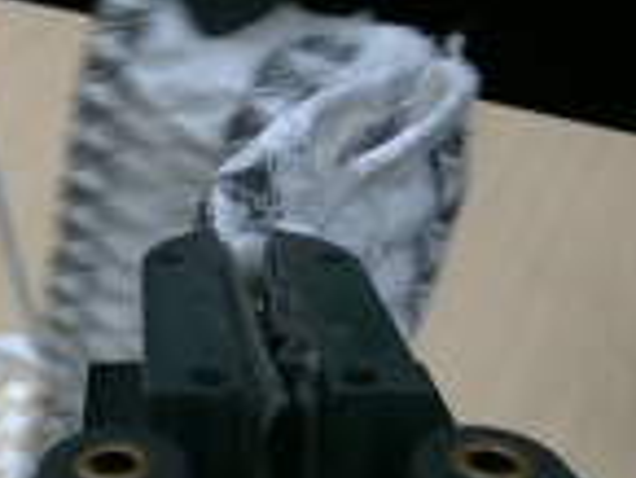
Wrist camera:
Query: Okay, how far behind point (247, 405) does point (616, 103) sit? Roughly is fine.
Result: About 1027 mm
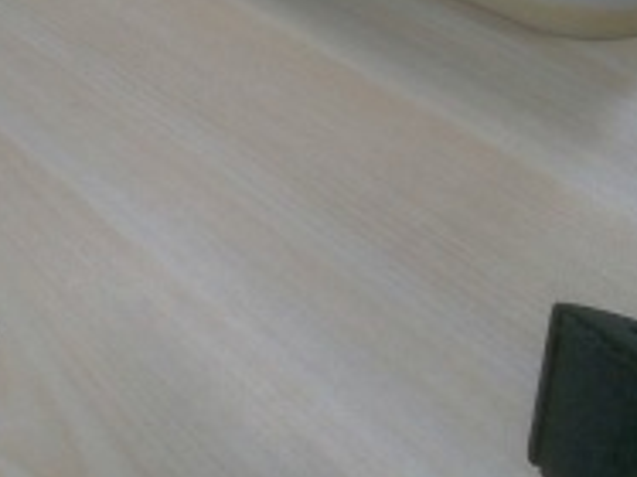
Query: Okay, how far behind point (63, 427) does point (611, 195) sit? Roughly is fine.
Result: About 40 mm
